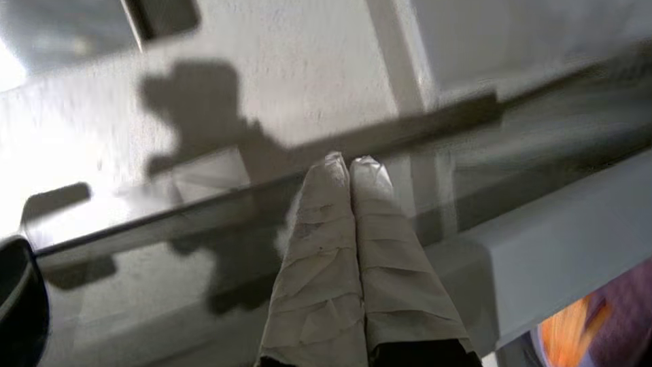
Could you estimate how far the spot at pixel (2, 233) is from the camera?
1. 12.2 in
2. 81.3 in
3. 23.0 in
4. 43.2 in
1
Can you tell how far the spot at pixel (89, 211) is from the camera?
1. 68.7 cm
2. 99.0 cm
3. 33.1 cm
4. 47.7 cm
3
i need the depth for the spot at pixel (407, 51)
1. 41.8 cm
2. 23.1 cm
1
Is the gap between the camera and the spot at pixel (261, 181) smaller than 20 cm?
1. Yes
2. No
2
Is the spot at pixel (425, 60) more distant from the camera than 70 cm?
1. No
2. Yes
1
